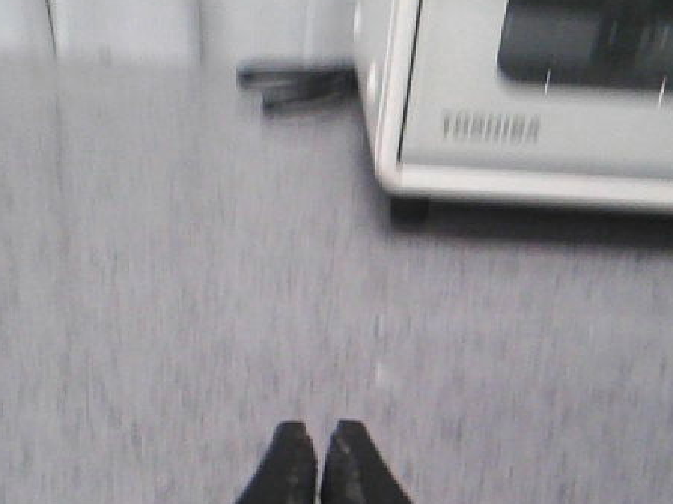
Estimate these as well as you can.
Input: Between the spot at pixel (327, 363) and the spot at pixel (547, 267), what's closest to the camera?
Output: the spot at pixel (327, 363)
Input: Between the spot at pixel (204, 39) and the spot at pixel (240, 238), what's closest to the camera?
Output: the spot at pixel (240, 238)
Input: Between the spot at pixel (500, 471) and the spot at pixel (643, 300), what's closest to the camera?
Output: the spot at pixel (500, 471)
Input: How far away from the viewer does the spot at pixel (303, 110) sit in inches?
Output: 19.1 inches
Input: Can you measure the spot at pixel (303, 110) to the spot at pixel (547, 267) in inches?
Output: 8.8 inches
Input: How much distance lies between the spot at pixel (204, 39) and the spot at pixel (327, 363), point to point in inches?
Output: 15.5 inches
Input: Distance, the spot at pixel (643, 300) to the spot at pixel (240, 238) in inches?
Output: 6.6 inches
